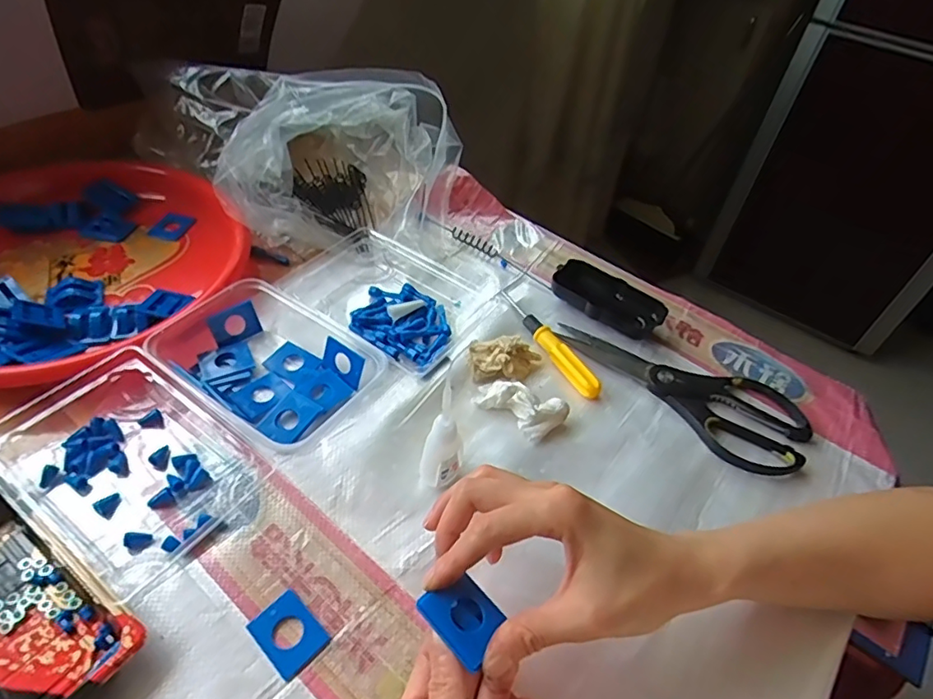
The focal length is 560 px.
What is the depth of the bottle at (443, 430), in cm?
37.9
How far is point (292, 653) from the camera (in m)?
0.328
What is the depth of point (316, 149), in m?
0.536
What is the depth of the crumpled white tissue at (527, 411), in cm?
44.3
